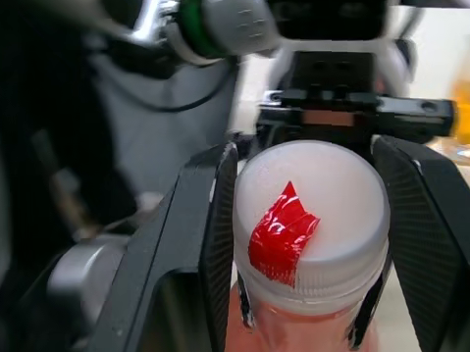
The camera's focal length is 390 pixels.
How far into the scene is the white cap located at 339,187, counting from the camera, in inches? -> 3.5 inches or so.
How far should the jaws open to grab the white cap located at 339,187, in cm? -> About 3.3 centimetres, judging by the image.
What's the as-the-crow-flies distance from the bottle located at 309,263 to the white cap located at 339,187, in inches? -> Close to 0.8 inches.
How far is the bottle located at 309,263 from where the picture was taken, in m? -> Approximately 0.075 metres.
